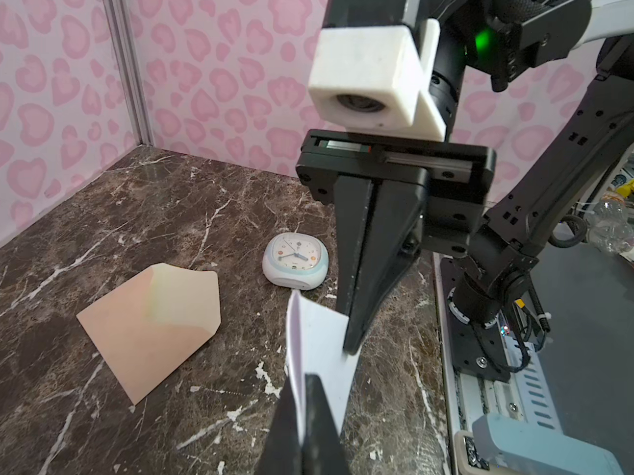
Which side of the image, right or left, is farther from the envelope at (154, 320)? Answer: right
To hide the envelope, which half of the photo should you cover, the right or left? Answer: left
